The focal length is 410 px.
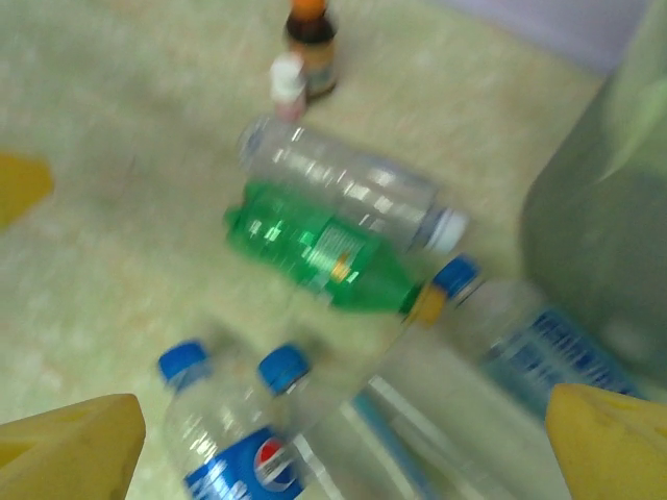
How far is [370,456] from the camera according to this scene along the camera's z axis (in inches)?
8.90

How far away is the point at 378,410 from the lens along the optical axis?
23.8 cm

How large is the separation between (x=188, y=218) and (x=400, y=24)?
0.306 metres

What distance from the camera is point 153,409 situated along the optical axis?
0.911 feet

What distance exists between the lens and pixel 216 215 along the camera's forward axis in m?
0.338

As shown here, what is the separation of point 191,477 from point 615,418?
0.214m

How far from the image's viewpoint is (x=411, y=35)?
42.7 centimetres

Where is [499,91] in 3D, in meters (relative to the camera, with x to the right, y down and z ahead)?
(0.162, -0.158, 0.400)

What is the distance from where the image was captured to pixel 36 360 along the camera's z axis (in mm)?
289

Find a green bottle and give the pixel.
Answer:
(313, 250)

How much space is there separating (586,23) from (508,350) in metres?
0.371

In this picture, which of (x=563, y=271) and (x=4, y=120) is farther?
(x=4, y=120)

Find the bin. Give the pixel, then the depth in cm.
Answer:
(604,229), 22.5 cm

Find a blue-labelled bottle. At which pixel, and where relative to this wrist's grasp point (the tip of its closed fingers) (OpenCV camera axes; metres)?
(532, 333), offset (0.119, 0.015, 0.156)

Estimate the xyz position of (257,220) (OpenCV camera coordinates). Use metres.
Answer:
(-0.053, -0.021, 0.276)

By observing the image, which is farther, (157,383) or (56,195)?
(56,195)

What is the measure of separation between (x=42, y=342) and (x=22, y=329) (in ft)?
0.064

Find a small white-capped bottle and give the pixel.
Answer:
(289, 85)

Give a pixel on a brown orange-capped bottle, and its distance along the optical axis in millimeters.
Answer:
(313, 47), 332 millimeters

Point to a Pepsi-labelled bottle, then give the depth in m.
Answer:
[229,438], 0.225 m

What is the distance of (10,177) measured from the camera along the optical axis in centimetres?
15.7

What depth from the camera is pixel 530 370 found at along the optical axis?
242 millimetres

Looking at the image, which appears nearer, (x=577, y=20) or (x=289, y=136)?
(x=289, y=136)
